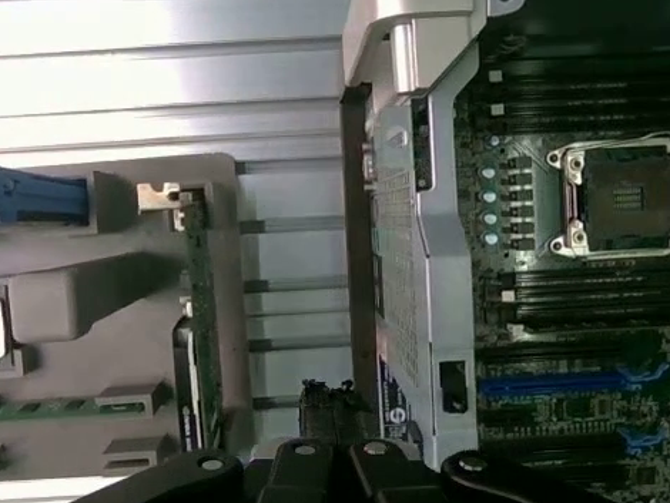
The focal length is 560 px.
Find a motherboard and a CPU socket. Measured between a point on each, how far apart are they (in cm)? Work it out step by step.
Motherboard: at (610, 167), depth ≈ 35.5 cm
CPU socket: at (633, 193), depth ≈ 35.5 cm
Offset across the image ≈ 2.2 cm
Depth offset = 35.5 - 35.5 = 0.0 cm
Total distance = sqrt(offset across the image^2 + depth offset^2) = sqrt(2.2^2 + 0.0^2) = 2.2 cm
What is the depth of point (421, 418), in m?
0.231
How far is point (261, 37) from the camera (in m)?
0.372
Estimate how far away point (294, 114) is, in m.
0.375
